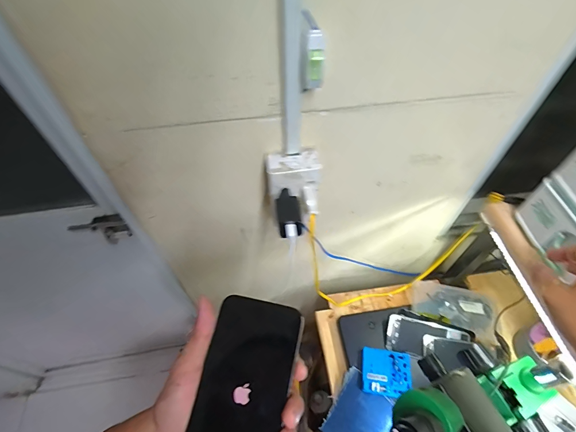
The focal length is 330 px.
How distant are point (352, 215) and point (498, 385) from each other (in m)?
0.330

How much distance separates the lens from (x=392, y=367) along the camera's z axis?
624 mm

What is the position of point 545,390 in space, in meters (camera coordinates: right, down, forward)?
(0.351, 0.238, 0.446)

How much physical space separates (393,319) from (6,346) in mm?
1086

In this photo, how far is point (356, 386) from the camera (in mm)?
611

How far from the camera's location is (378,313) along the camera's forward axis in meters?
0.697

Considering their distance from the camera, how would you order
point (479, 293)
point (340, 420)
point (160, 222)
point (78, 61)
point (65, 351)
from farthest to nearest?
point (65, 351) → point (479, 293) → point (340, 420) → point (160, 222) → point (78, 61)

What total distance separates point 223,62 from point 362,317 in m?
0.564

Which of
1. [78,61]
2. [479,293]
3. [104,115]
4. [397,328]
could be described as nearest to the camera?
[78,61]

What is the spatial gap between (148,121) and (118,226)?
30.4 cm

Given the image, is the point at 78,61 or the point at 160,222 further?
the point at 160,222

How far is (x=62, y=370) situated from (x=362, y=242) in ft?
3.884

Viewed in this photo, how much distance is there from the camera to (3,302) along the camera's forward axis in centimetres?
81.2

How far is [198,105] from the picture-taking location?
0.366 meters

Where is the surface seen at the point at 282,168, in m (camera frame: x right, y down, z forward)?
(-0.007, -0.061, 0.415)

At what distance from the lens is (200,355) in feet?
0.929

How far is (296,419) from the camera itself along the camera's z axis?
0.259 m

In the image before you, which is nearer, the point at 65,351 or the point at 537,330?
the point at 537,330

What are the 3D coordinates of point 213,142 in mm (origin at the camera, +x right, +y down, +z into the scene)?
(-94, -92, 412)

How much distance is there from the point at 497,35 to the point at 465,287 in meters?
0.543

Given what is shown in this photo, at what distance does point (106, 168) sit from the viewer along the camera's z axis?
0.418 meters

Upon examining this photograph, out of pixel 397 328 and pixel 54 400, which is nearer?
pixel 397 328

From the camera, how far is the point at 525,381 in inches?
18.41
